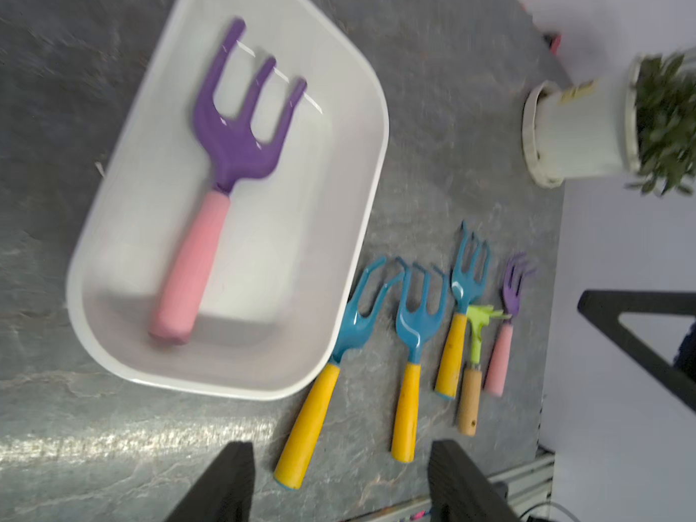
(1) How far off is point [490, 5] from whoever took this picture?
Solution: 19.8 inches.
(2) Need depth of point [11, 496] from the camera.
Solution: 7.3 inches.
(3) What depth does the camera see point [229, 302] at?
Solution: 10.3 inches.
